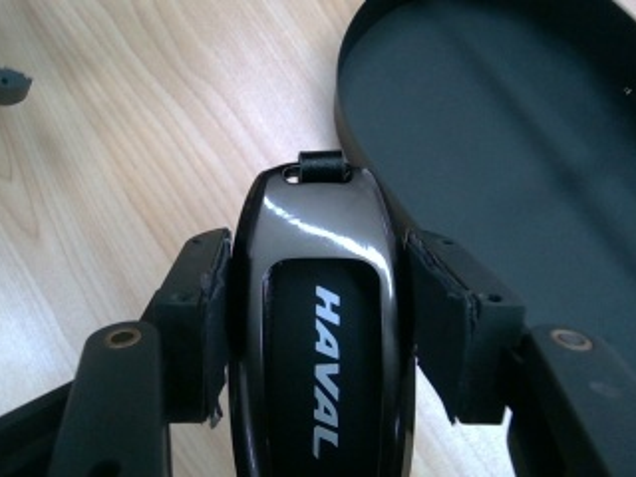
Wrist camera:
Prompt: Which one's further back, the black oval tray @ (517, 150) or the spot at (376, 434)?
Response: black oval tray @ (517, 150)

Prompt: Depth to the glossy black car key fob @ (318, 328), please. Use cm.
Response: 8.4

Prompt: Where along the depth axis is the spot at (84, 199), counting from the camera in cm?
Response: 23.3

Prompt: How far away does the spot at (366, 237) sit from the point where this was shot in cm?
Response: 9.0

Prompt: Determine whether the spot at (396, 281) is positioned farther from the camera than the spot at (529, 108).
Response: no

Prompt: For this image, determine the depth of the spot at (468, 330). Use cm.
Response: 7.1

Prompt: How far into the scene is the spot at (587, 358), counting from the camera in cm?
Response: 6.4

